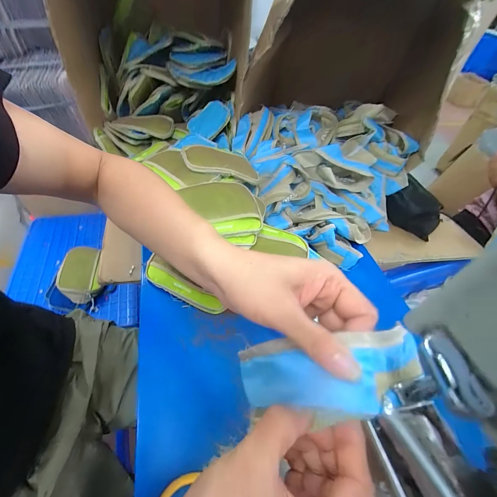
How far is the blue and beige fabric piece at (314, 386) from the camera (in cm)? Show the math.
Edge pixels: (243, 389), (422, 368)
Actual size ≈ 14.5 cm
Apparent size = √((422 − 243)² + (389 − 368)²) = 180 px
Focal length ≈ 250 px
Distance = focal length × actual size / apparent size = 250 × 14.5 / 180 = 20.1 cm
